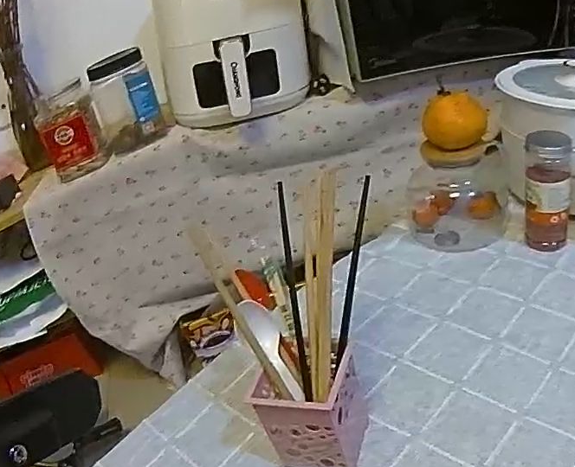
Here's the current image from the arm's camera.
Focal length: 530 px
Input: Which is at less depth: the spot at pixel (89, 261) or the spot at pixel (388, 329)?
Output: spot at pixel (388, 329)
Input: How much distance lies between the spot at pixel (381, 45) and the spot at pixel (388, 329), point to point? Use millimetres. Just the number.
Output: 440
Input: Tell me the distance between the spot at pixel (132, 341) and the spot at pixel (89, 261). Use millimetres. Just the number.
Output: 161
Input: Measure the spot at pixel (92, 113) to the spot at pixel (330, 31), straight line. Use millimetres. Just the number.
Output: 396
Input: From the camera, how far is the spot at pixel (381, 45)? Use millimetres. Just the number.
Output: 771
